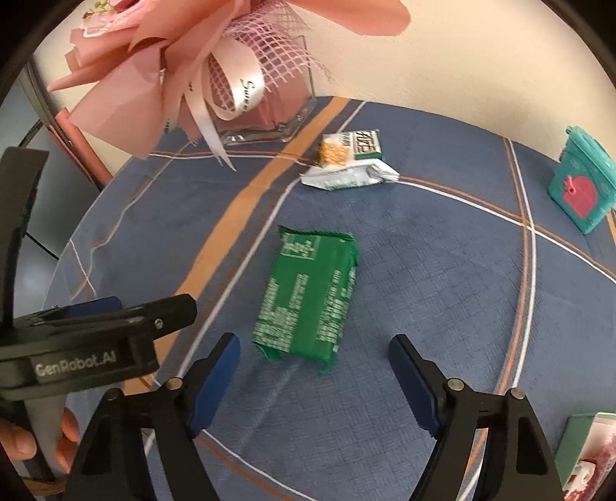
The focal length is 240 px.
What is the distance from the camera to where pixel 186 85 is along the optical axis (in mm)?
119

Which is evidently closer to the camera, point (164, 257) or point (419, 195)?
point (419, 195)

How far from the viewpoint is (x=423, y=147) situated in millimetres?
189

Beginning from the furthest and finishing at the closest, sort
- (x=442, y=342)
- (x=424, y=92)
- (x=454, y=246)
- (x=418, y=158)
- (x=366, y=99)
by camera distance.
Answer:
(x=366, y=99) > (x=424, y=92) > (x=418, y=158) > (x=454, y=246) > (x=442, y=342)

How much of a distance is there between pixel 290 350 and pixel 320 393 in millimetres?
34

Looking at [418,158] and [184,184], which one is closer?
[418,158]

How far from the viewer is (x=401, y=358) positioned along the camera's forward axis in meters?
0.096

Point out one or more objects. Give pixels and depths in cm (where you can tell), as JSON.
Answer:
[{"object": "pink heart", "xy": [581, 185]}, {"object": "green snack pack", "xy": [308, 297], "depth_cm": 12.0}, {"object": "glass vase", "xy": [269, 112]}, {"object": "pink wrapped bouquet", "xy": [161, 66]}]

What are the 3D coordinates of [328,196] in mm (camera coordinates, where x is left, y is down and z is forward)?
(-13, -57, 175)

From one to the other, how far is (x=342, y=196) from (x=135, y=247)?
216 mm

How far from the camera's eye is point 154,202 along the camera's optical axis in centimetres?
23.2

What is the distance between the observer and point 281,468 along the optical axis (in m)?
0.099

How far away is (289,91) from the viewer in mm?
201

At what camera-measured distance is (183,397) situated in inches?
2.50

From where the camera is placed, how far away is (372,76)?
0.726 feet

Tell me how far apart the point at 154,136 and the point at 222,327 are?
0.572ft

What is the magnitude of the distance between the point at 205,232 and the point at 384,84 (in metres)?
0.280

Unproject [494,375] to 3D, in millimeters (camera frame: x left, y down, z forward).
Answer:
(-107, 61, 98)
